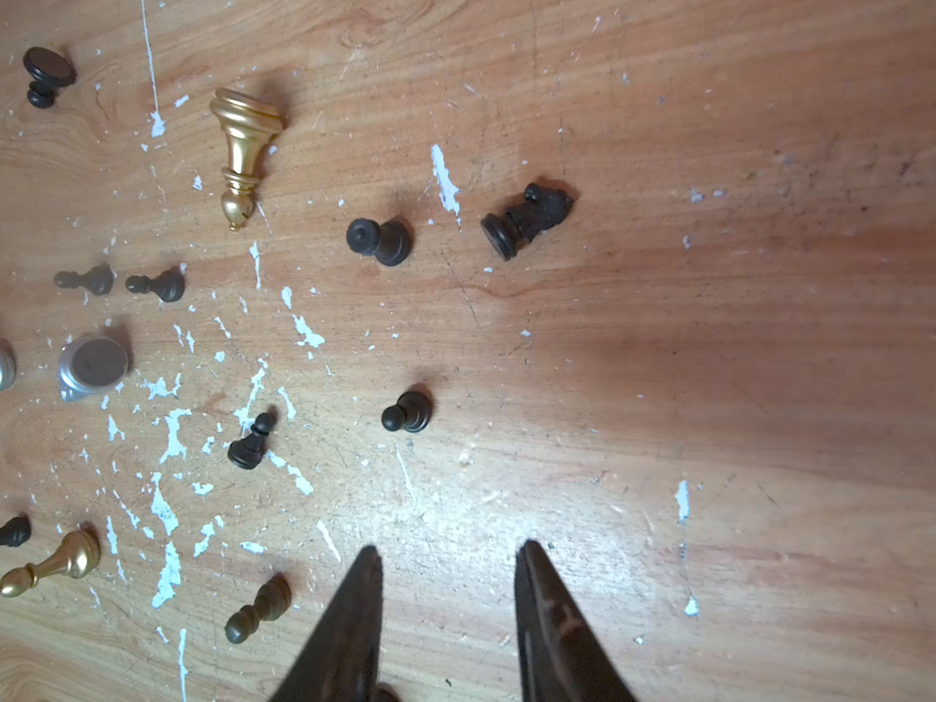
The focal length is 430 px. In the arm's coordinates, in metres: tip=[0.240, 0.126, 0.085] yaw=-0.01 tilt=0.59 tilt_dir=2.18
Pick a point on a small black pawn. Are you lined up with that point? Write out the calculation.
Small black pawn: at (382, 241)
Going straight down, the gripper lands at: (525, 466)
Error right in the picture ≈ -0.051 m
Error up in the picture ≈ 0.080 m
Picture right, in the arm's axes = (cos(yaw), sin(yaw)) = (cos(-0.01), sin(-0.01)) = (1.000, -0.010)
Picture up, in the arm's axes = (-sin(yaw), cos(yaw)) = (0.010, 1.000)
Move = error right · picture right + error up · picture up = -0.051 · (1.000, -0.010) + 0.080 · (0.010, 1.000) = (-0.050, 0.081) m
Goal = tip + move = (0.240, 0.126) + (-0.050, 0.081) = (0.190, 0.207) m
Distance to move = √((-0.050)² + 0.081²) = 0.095 m
Lined up (within 0.02 m)? 0.095 ≥ 0.02, so no
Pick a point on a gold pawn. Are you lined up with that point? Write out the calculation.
Gold pawn: at (77, 557)
Going straight down, the gripper lands at: (525, 466)
Error right in the picture ≈ -0.257 m
Error up in the picture ≈ -0.076 m
Picture right, in the arm's axes = (cos(yaw), sin(yaw)) = (cos(-0.01), sin(-0.01)) = (1.000, -0.010)
Picture up, in the arm's axes = (-sin(yaw), cos(yaw)) = (0.010, 1.000)
Move = error right · picture right + error up · picture up = -0.257 · (1.000, -0.010) + (-0.076) · (0.010, 1.000) = (-0.258, -0.073) m
Goal = tip + move = (0.240, 0.126) + (-0.258, -0.073) = (-0.018, 0.053) m
Distance to move = √((-0.258)² + (-0.073)²) = 0.268 m
Lined up (within 0.02 m)? 0.268 ≥ 0.02, so no
